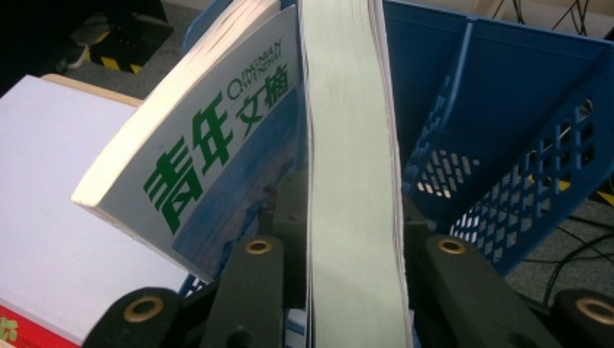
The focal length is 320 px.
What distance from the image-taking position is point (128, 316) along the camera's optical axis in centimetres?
5.6

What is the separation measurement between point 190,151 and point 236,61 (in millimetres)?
68

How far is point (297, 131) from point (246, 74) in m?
0.114

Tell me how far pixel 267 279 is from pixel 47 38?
1.776 m

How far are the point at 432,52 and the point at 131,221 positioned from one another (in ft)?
0.743

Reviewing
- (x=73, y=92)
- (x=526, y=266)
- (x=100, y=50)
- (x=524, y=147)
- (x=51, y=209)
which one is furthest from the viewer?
(x=100, y=50)

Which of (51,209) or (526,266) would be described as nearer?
(51,209)

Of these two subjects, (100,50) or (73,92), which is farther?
(100,50)

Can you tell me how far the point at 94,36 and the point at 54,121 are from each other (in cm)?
133.9

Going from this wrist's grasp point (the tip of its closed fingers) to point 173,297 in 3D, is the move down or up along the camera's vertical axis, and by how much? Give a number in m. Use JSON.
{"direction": "down", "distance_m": 0.018}

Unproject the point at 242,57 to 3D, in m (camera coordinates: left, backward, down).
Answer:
(0.044, -0.214, -0.080)

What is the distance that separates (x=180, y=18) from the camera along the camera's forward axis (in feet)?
5.405

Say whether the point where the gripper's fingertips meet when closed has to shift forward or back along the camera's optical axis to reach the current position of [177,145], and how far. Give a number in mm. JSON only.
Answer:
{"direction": "forward", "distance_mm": 79}

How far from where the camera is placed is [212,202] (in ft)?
0.801

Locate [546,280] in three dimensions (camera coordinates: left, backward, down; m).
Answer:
(-0.773, -1.006, 0.343)

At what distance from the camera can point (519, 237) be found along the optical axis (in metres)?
0.219

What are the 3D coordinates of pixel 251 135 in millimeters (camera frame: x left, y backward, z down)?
(46, -260, -32)

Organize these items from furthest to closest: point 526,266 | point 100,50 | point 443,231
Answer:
point 100,50 → point 526,266 → point 443,231

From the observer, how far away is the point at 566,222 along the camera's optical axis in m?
1.089

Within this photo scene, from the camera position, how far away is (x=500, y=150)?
281 mm

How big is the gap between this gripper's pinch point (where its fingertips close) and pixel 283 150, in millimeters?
213

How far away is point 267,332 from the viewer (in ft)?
0.161

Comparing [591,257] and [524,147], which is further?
[591,257]

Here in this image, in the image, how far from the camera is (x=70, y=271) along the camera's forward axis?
1.300ft

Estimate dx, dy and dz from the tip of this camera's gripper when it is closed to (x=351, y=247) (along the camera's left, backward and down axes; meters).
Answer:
(-0.001, 0.042, 0.010)

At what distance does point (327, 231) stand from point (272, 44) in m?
0.198

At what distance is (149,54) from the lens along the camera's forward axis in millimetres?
1496
